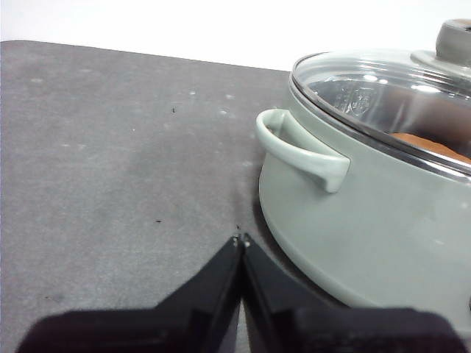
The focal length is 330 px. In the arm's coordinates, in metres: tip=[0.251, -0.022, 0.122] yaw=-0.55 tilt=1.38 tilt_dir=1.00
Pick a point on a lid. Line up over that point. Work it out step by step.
Lid: pixel (375, 103)
Where the gripper would land: below the image
Gap right in the image: about 0.137 m
Gap up in the image: about 0.228 m
Image right, in the arm's axes = (cos(yaw), sin(yaw)) = (cos(-0.55), sin(-0.55)) = (0.853, -0.523)
Image up, in the arm's axes = (-sin(yaw), cos(yaw)) = (0.523, 0.853)
Move = gap right * image right + gap up * image up = 0.137 * (0.853, -0.523) + 0.228 * (0.523, 0.853) = (0.236, 0.123) m
New position = tip + move = (0.251, -0.022) + (0.236, 0.123) = (0.487, 0.101) m
Length of the move = sqrt(0.236^2 + 0.123^2) = 0.266 m
Already lined up (within 0.02 m)? 0.266 >= 0.02, so no
